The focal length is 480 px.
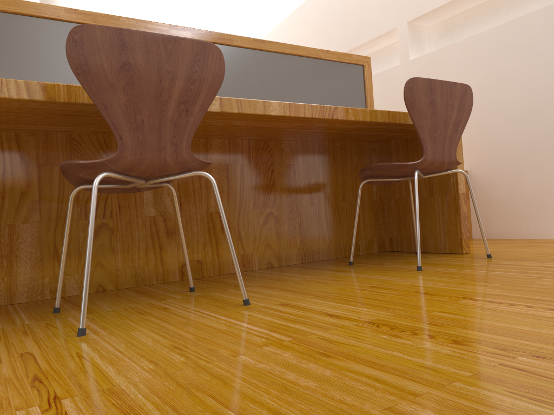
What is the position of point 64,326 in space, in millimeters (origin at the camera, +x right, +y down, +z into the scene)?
(-505, 283, 1138)

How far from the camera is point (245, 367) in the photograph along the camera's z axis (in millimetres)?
736

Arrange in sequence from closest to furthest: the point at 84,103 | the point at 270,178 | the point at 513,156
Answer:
the point at 84,103, the point at 270,178, the point at 513,156

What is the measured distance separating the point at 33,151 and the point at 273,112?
809 millimetres

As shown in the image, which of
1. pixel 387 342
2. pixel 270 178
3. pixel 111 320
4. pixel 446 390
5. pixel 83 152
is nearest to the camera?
pixel 446 390

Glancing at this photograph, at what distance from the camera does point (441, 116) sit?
178 cm

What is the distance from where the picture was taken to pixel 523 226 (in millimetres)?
2643

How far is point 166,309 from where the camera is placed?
4.17ft

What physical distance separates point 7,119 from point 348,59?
163cm

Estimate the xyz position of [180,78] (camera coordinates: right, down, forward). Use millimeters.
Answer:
(-237, -319, 1186)

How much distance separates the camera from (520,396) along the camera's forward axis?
560 mm

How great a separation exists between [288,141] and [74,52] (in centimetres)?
121

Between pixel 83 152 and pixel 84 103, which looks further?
pixel 83 152

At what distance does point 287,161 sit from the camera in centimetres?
215

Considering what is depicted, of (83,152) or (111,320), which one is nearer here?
(111,320)

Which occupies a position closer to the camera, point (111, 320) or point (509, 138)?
point (111, 320)

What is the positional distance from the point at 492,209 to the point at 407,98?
1408mm

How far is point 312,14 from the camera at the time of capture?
4.10 meters

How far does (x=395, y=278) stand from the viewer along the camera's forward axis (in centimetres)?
153

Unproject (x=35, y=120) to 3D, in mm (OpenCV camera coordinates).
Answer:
(-714, -257, 1422)

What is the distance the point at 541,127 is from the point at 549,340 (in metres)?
2.11

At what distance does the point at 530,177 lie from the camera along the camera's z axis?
260cm

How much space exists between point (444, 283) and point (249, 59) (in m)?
1.30
